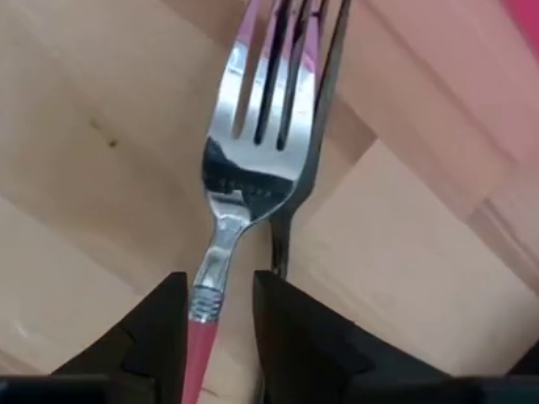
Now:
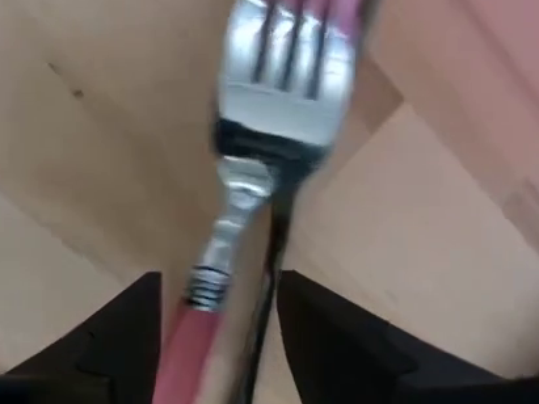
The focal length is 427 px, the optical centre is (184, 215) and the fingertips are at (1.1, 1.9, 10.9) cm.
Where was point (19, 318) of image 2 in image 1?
[60, 330]
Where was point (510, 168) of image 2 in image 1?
[469, 191]
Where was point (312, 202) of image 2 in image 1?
[307, 224]
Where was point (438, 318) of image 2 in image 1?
[419, 319]
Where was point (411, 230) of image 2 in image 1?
[391, 244]
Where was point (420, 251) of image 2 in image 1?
[400, 261]
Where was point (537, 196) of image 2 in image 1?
[495, 213]
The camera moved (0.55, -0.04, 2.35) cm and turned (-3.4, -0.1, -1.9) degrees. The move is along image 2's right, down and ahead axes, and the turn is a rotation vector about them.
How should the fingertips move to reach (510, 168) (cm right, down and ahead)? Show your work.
Same point in image 1: (469, 191)
Lens distortion: small
With the camera's turn undone = (469, 191) rotated by (3.4, 0.1, 1.9) degrees = (472, 175)
Parallax in x = 472 - 510 = -38 px
Pixels from centre = 472 - 184 = 288 px
Depth = (focal length * move right - pixels from centre * move ahead) / parallax = (427 * 0.55 - 288 * 2.35) / (-38) = (234.85 - 676.8) / (-38) = -441.95 / (-38) = 11.6 cm
Right of the camera = (x - centre x) * depth / focal length = (510 - 184) * 11.6 / 427 = 8.9 cm
Down from the camera = (y - centre y) * depth / focal length = (168 - 215) * 11.6 / 427 = -1.3 cm
From the fingertips = (right, down, depth) - fingertips = (8.9, -1.3, 11.6) - (1.1, 1.9, 10.9) = (7.8, -3.2, 0.7) cm
Between the fingers? no
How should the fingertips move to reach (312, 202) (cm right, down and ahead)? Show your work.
Same point in image 1: (307, 224)
Lens distortion: small
With the camera's turn undone = (307, 224) rotated by (3.4, 0.1, 1.9) degrees = (308, 203)
Parallax in x = 308 - 312 = -4 px, too small to triangulate
Estimated depth: about 11.9 cm
Right of the camera = (x - centre x) * depth / focal length = (312 - 184) * 11.9 / 427 = 3.6 cm
Down from the camera = (y - centre y) * depth / focal length = (202 - 215) * 11.9 / 427 = -0.4 cm
From the fingertips = (right, down, depth) - fingertips = (3.6, -0.4, 11.9) - (1.1, 1.9, 10.9) = (2.5, -2.3, 1.0) cm
Between the fingers? no
